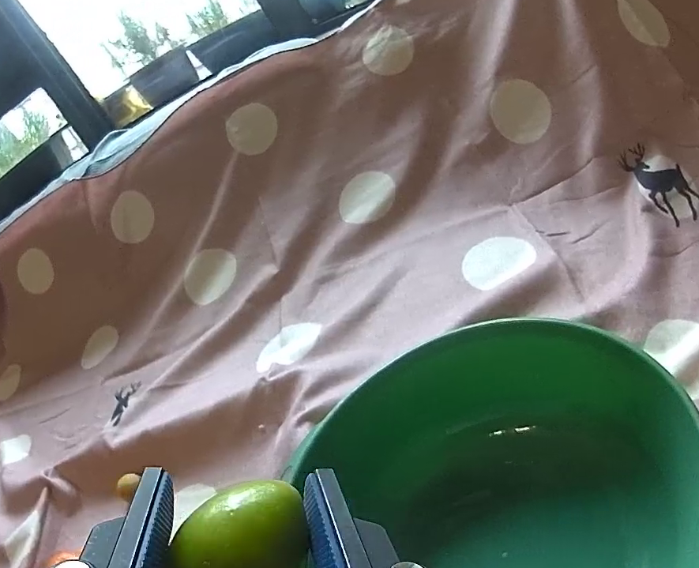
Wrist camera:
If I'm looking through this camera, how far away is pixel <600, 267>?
approx. 0.364 meters
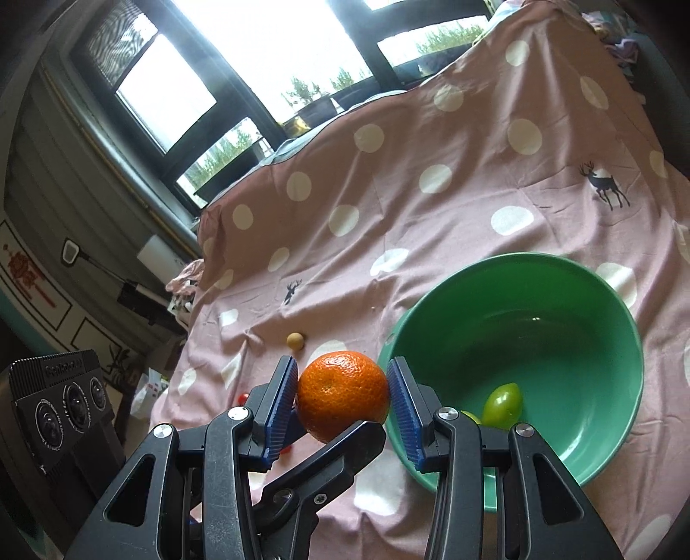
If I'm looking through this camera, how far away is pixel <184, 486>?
approx. 0.056 meters
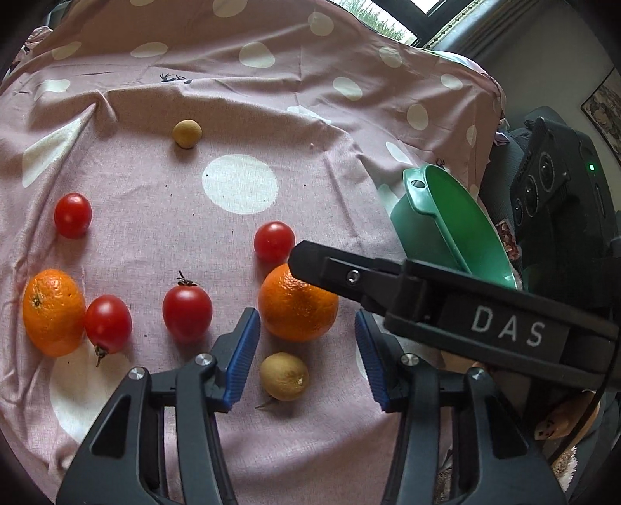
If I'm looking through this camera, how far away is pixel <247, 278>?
approx. 0.151 meters
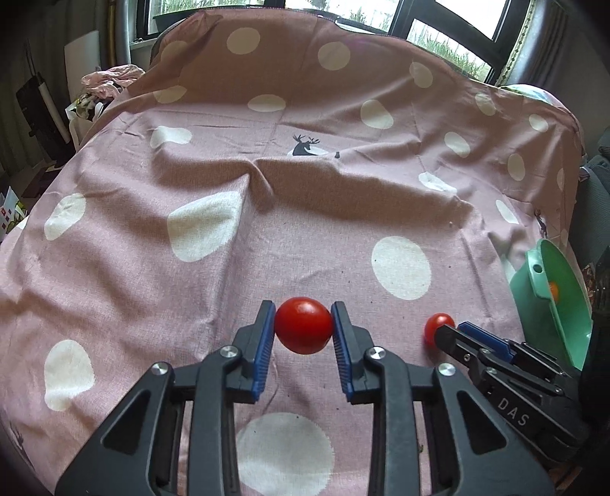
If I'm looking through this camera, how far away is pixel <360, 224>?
approx. 0.229 meters
